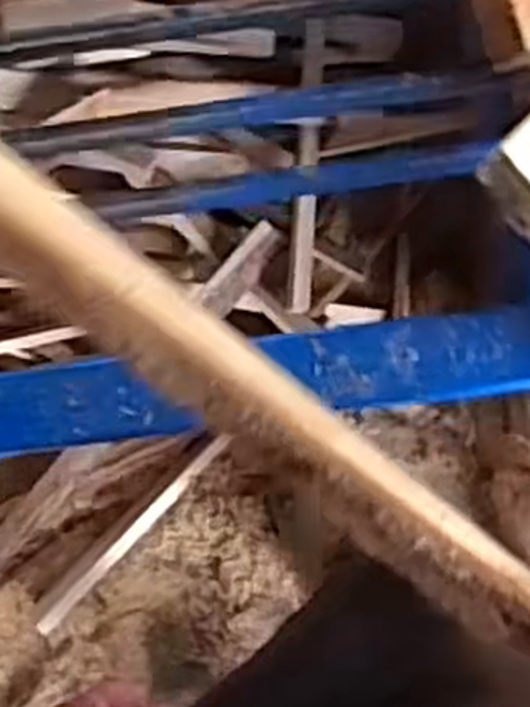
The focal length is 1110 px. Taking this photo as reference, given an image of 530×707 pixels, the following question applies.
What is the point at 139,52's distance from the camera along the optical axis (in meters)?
1.262

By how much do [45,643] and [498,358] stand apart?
0.946 meters

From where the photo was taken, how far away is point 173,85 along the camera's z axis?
128.4 centimetres

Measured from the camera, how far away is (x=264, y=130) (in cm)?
136.6

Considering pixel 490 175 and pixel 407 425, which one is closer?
pixel 490 175

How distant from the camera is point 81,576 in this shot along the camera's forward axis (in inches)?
52.17

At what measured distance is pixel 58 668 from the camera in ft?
4.378

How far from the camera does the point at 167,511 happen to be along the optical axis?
133.4 cm

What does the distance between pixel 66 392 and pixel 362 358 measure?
0.460 ft

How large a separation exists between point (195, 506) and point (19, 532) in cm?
21.5

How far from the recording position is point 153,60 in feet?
4.157

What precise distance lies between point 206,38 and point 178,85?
6.2 cm

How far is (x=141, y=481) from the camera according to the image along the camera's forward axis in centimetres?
131.8

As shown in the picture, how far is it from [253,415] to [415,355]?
130 millimetres

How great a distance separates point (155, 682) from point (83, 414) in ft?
3.032

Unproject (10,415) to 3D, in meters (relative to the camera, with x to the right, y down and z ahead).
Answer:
(-0.122, 0.030, 0.522)

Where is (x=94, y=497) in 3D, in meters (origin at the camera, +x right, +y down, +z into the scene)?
(-0.206, 0.173, 1.314)

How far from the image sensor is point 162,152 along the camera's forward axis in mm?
1234

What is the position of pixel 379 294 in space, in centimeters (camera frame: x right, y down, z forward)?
(13.6, -6.8, 137.4)
